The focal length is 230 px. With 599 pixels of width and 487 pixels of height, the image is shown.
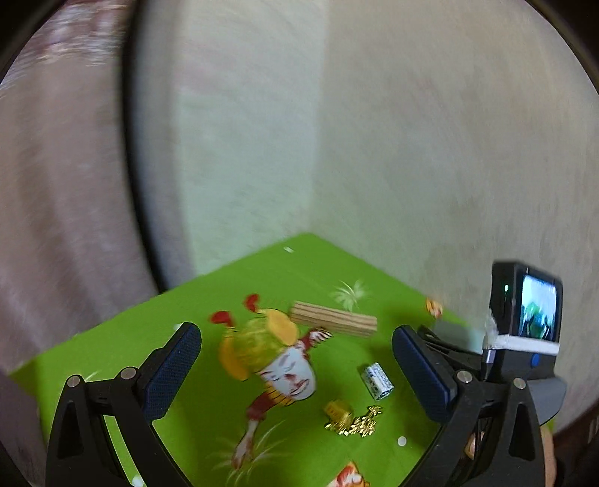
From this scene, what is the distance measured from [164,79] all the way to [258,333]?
13.62 inches

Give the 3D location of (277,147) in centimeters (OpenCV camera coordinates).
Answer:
(-2.6, -16.2, 31.1)

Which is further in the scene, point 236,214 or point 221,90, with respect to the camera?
point 236,214

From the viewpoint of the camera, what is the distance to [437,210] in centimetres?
26.5

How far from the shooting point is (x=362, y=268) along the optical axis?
376 mm

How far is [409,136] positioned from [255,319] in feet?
1.024

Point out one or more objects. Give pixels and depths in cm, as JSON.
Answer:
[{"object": "wooden block", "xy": [333, 324], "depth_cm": 26.0}, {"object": "green counter", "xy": [210, 378], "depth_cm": 20.0}]

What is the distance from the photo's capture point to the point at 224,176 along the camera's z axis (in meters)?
0.277

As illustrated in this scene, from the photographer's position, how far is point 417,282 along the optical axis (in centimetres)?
32.3

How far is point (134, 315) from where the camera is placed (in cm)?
24.3

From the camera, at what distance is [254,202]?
13.21 inches

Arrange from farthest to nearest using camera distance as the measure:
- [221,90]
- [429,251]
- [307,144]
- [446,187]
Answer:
[307,144] → [429,251] → [446,187] → [221,90]

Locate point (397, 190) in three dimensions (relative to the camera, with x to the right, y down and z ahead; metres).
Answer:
(0.146, -0.096, 0.298)

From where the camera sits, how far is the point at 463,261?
0.847ft

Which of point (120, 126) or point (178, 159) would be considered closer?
point (178, 159)

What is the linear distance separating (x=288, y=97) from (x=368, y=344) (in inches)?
13.70

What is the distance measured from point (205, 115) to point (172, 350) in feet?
0.825

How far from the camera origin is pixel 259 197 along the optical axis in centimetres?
33.6
